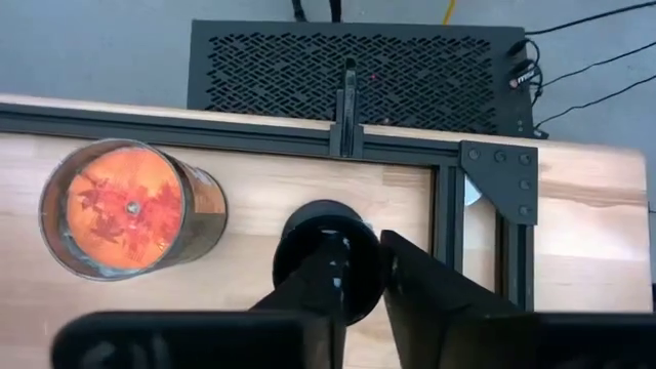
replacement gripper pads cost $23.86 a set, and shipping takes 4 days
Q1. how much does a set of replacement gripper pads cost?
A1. a set of replacement gripper pads costs $23.86.

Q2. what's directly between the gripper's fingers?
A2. a black cup-like object

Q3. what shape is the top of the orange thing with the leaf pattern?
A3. it's round, like a circle.

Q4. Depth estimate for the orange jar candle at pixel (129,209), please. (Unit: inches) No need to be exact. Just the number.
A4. 7

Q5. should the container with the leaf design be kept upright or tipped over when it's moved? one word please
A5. upright

